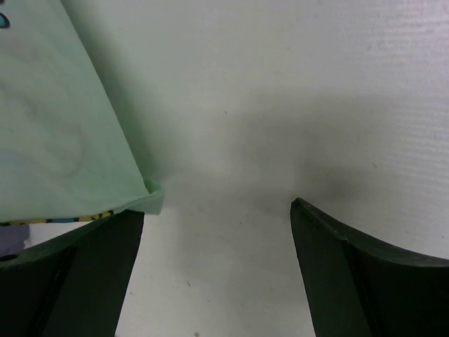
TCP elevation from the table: 2 cm
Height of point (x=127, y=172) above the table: 3 cm
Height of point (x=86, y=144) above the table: 4 cm
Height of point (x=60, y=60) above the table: 3 cm
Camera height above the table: 14 cm
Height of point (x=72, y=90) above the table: 3 cm
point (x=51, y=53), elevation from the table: 3 cm
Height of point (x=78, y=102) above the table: 3 cm
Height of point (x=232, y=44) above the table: 0 cm
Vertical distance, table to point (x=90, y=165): 4 cm
